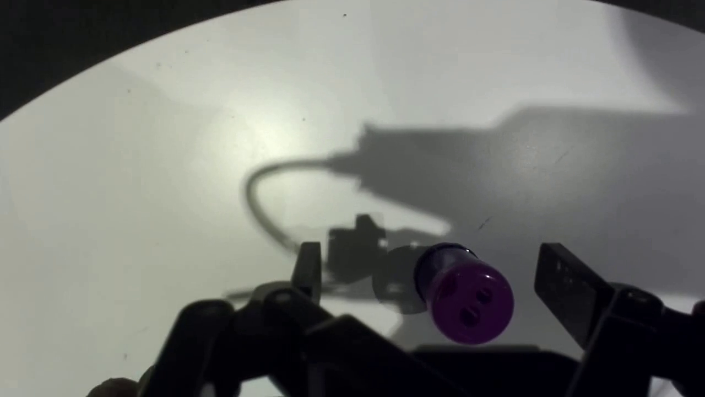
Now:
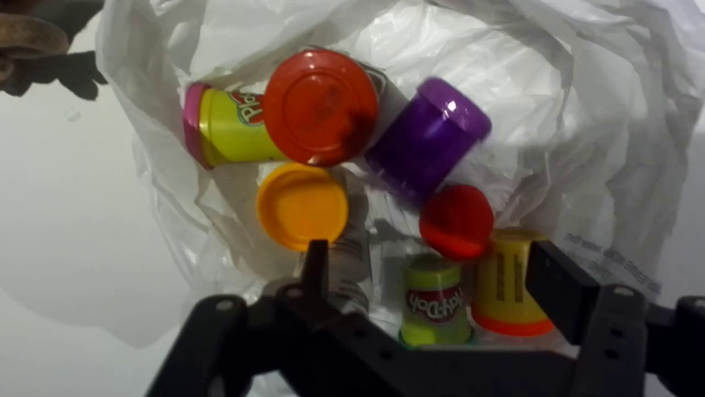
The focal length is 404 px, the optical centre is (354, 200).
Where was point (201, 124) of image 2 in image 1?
out of view
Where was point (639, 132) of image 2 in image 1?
out of view
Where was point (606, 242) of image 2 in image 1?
out of view
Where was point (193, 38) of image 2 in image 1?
out of view
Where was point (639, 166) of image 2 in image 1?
out of view
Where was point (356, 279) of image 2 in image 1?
out of view
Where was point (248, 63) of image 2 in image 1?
out of view
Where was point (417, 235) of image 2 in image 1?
out of view
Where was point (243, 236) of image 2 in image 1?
out of view
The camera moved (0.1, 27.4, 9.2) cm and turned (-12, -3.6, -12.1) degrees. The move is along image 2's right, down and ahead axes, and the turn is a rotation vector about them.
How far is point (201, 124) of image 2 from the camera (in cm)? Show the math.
In image 1: out of view, so can't triangulate
Depth by eye: about 22.0 cm
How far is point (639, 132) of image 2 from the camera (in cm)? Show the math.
In image 1: out of view, so can't triangulate
Depth by eye: about 19.7 cm
